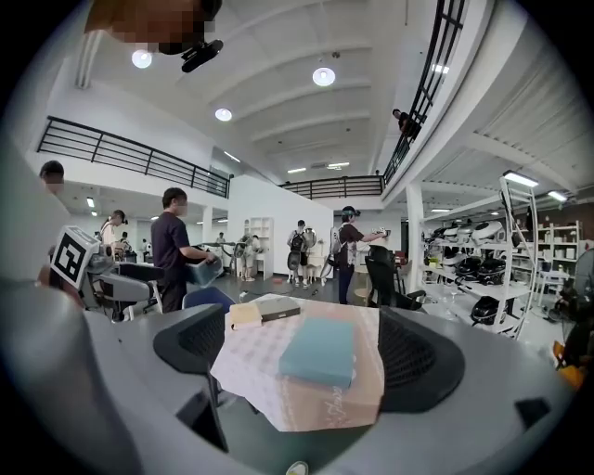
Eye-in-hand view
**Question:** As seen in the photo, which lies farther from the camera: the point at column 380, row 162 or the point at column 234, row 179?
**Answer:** point at column 380, row 162

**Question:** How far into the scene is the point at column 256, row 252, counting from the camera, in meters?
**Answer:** 4.12

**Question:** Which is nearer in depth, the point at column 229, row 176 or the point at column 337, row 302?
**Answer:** point at column 337, row 302

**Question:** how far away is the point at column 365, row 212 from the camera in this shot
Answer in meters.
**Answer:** 5.72

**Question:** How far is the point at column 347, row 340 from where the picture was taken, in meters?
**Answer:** 0.47

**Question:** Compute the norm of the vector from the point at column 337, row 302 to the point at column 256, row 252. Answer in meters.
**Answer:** 2.71

